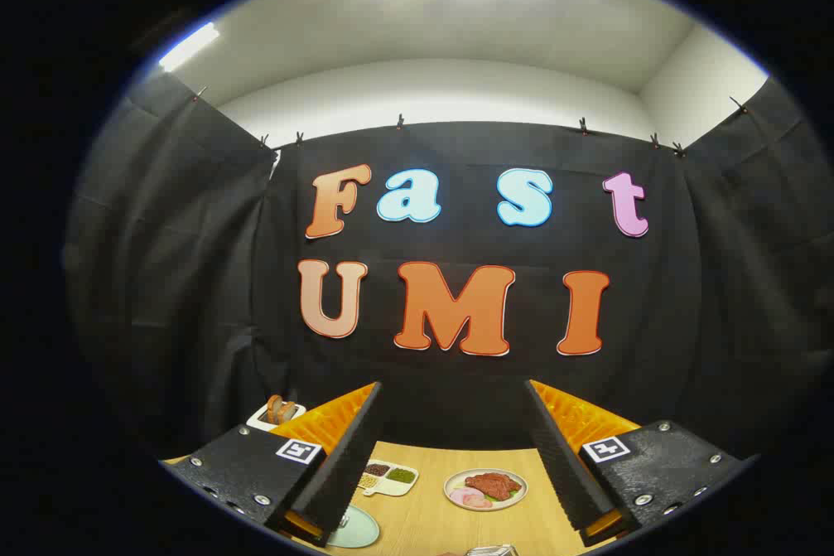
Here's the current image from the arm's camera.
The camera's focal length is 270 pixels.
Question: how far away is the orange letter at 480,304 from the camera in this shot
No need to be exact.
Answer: Somewhere near 83 centimeters.

